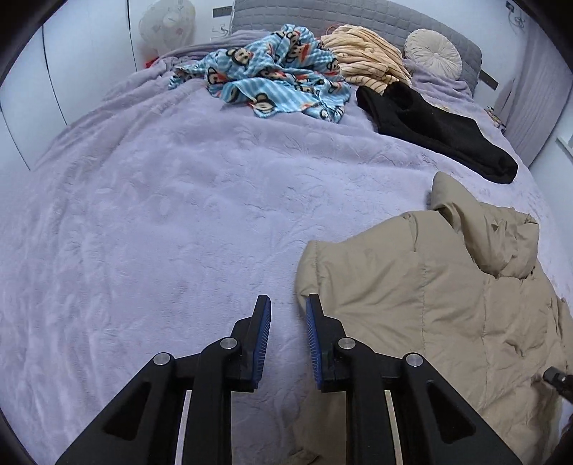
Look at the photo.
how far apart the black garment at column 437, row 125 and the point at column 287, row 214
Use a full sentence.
The distance of the black garment at column 437, row 125 from the point at column 287, row 214 is about 401 millimetres.

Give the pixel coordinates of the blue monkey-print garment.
column 272, row 75

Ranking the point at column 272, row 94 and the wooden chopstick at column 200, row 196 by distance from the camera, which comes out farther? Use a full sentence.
I'd need a view that shows the wooden chopstick, and this one doesn't.

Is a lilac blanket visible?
yes

